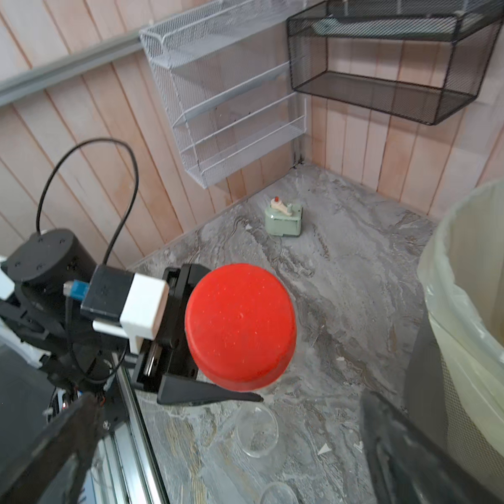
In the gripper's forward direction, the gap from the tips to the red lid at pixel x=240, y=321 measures 5.8 centimeters.
